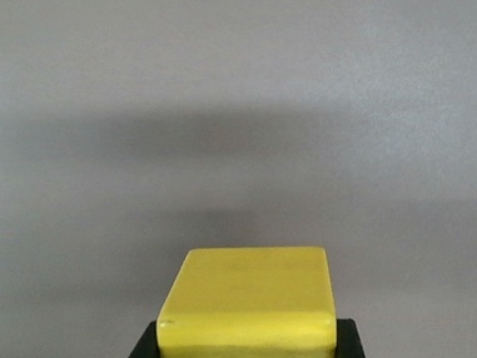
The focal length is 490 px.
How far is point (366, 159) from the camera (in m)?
0.269
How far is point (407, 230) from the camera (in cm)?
27.2
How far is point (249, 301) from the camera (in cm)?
14.1
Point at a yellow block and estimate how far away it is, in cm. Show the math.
Location: (248, 314)
Opposite edges: (160, 354), (333, 354)
Apparent span = 333 - 160 = 173 px
Actual span ≈ 4.8 cm
Depth = focal length · actual span / apparent span = 490 · 4.8 / 173 = 13.6 cm
